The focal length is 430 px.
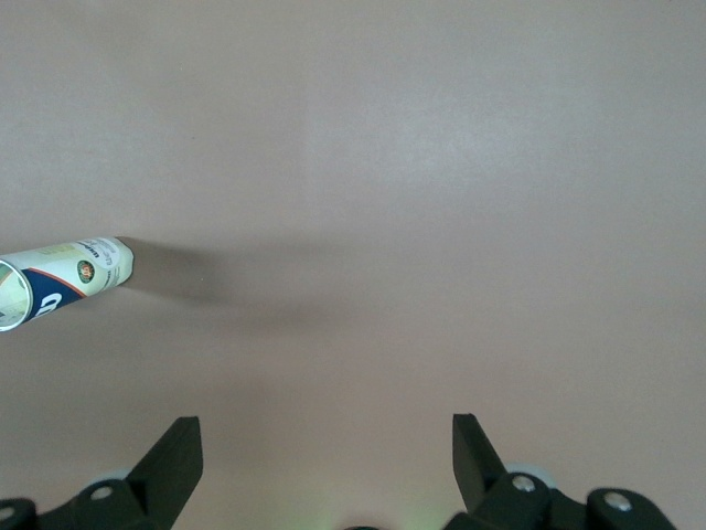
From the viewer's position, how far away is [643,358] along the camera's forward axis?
63.3cm

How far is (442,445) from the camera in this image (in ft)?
2.195

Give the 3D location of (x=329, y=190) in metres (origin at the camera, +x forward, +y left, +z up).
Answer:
(0.600, 0.037, 0.107)

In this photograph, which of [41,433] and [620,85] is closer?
[620,85]

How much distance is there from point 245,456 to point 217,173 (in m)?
0.443

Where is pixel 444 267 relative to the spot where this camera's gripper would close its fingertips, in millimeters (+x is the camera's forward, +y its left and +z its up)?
(452, -138, 58)

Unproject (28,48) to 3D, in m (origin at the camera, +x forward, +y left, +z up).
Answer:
(0.576, 0.445, 0.297)

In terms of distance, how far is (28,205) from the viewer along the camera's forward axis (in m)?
0.615

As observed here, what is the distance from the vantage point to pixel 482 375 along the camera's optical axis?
25.42 inches

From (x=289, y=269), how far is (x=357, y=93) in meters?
0.263

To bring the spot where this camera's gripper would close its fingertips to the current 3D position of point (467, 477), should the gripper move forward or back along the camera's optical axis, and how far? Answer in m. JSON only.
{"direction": "back", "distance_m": 0.031}

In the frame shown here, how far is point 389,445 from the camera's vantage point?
671 mm

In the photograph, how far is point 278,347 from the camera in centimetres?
64.5

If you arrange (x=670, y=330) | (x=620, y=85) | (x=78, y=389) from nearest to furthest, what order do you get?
(x=620, y=85) → (x=670, y=330) → (x=78, y=389)

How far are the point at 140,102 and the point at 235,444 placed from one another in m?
0.529

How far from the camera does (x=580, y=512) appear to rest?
0.100 m

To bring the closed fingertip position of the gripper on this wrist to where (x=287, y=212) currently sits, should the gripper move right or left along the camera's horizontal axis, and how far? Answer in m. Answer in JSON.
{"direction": "left", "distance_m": 0.086}

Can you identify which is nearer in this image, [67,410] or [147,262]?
[147,262]

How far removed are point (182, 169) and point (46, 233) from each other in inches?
9.02

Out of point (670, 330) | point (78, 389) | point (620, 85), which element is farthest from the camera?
point (78, 389)

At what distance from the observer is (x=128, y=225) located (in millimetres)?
617

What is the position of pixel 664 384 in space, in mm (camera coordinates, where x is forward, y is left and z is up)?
(640, -468, -179)

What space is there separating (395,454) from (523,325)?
28.4cm

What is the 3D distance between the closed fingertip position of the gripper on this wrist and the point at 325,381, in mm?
505

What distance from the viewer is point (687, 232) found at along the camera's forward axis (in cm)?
59.6

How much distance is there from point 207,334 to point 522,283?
472 mm

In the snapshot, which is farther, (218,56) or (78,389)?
(78,389)
